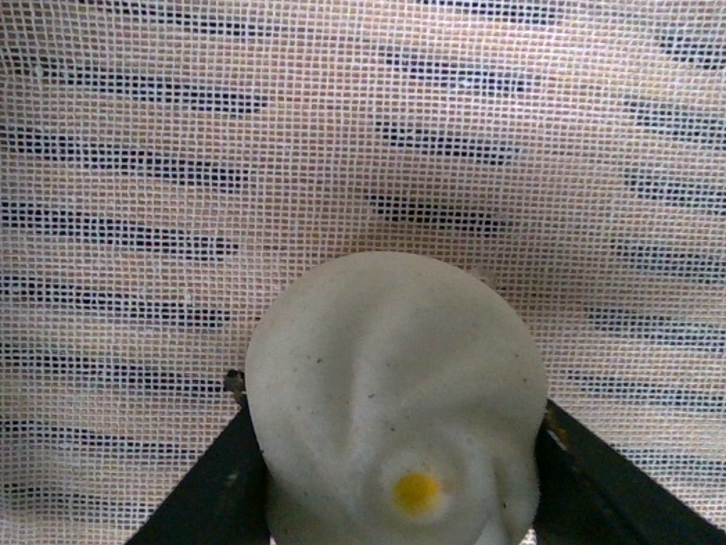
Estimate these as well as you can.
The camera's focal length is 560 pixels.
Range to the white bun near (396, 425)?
Depth: 0.073 m.
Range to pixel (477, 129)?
Depth: 0.108 m.
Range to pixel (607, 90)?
Depth: 0.110 m.
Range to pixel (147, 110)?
Depth: 0.100 m.
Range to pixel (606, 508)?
Depth: 0.068 m.
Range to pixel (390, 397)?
Depth: 0.073 m.
